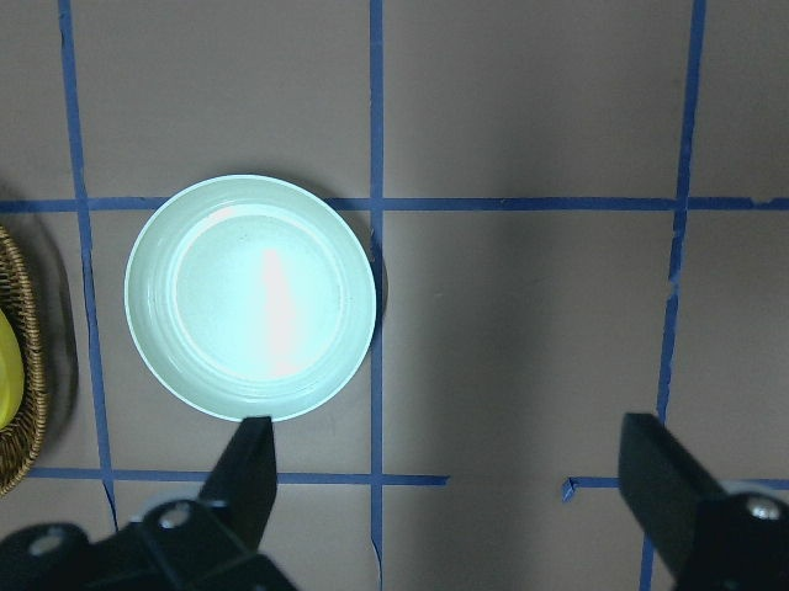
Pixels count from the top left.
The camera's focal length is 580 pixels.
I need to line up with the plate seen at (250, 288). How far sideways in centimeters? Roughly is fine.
14 cm to the left
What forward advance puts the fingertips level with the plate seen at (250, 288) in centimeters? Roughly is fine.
31 cm
